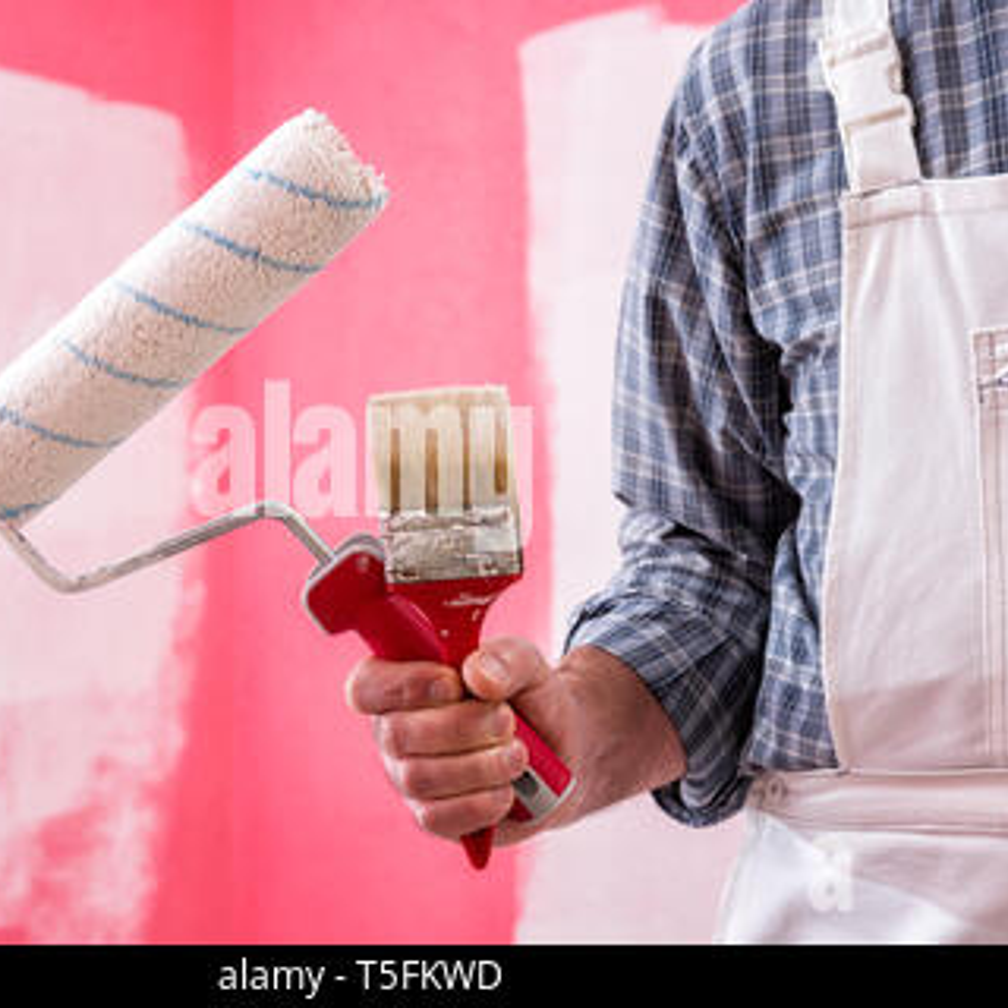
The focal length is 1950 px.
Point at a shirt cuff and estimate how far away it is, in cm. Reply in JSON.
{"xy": [681, 694], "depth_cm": 106.3}
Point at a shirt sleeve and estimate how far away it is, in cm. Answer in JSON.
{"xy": [691, 483], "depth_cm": 110.7}
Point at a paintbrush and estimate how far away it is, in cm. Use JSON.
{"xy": [439, 552], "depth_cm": 86.1}
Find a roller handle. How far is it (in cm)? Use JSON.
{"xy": [429, 641], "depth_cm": 87.6}
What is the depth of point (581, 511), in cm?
153.9
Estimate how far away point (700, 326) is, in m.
1.106
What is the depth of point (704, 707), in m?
1.065
